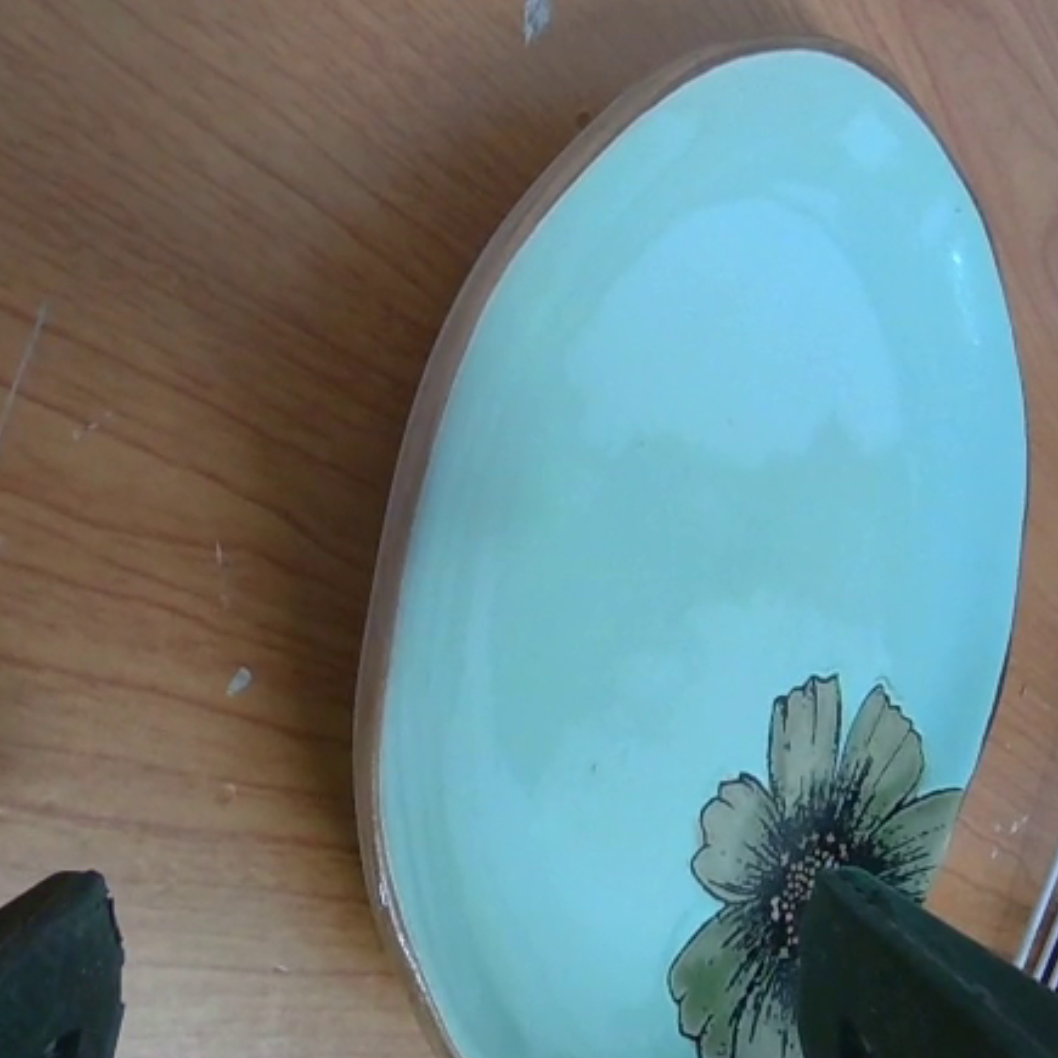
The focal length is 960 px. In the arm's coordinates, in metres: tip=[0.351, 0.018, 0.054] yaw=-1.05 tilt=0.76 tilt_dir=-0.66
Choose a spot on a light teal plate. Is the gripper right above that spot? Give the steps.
Light teal plate: at (694, 601)
Going straight down, the gripper lands at: (233, 798)
Error right in the image ~ 0.092 m
Error up in the image ~ 0.016 m
Image right, in the arm's axes = (cos(yaw), sin(yaw)) = (cos(-1.05), sin(-1.05)) = (0.498, -0.867)
Image up, in the arm's axes = (-sin(yaw), cos(yaw)) = (0.867, 0.498)
Move = error right * image right + error up * image up = 0.092 * (0.498, -0.867) + 0.016 * (0.867, 0.498) = (0.060, -0.072) m
Goal = tip + move = (0.351, 0.018) + (0.060, -0.072) = (0.411, -0.054) m
Distance to move = sqrt(0.060**2 + (-0.072)**2) = 0.094 m
Lined up (within 0.02 m)? 0.094 >= 0.02, so no
